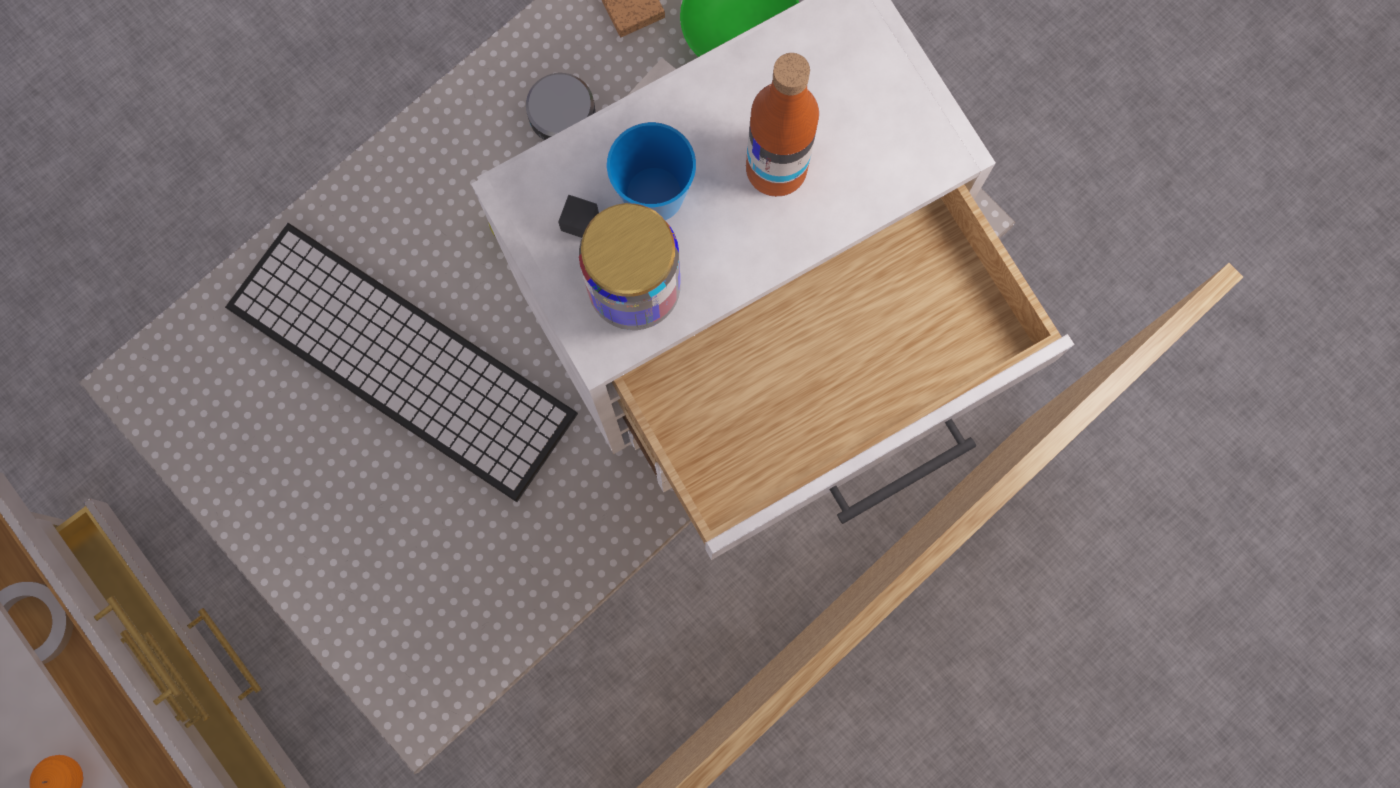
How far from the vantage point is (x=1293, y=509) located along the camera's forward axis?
236.6 centimetres

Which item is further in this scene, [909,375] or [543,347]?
[543,347]

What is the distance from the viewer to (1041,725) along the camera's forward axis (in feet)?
7.548

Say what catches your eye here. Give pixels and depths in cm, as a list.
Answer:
- can (558, 103): 181.0 cm
- cube (577, 215): 136.8 cm

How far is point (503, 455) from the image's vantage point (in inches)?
68.69

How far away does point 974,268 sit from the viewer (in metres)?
1.486

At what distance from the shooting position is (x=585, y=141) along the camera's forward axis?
141.2 centimetres

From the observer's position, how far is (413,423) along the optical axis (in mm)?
1752

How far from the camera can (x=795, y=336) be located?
1472mm

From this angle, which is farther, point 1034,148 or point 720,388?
point 1034,148

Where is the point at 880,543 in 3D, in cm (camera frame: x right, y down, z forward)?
(29.2, 24.2, 235.4)

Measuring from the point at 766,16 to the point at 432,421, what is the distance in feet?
2.187

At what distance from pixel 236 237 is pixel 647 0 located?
0.960 metres

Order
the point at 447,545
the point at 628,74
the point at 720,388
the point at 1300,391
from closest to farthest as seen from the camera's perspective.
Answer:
1. the point at 720,388
2. the point at 447,545
3. the point at 628,74
4. the point at 1300,391

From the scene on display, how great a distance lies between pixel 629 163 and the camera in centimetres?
137.4

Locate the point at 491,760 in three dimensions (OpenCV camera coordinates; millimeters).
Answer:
(-328, 576, 2290)

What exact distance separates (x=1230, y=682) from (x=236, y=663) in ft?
5.125

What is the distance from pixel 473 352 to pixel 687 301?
0.472 m
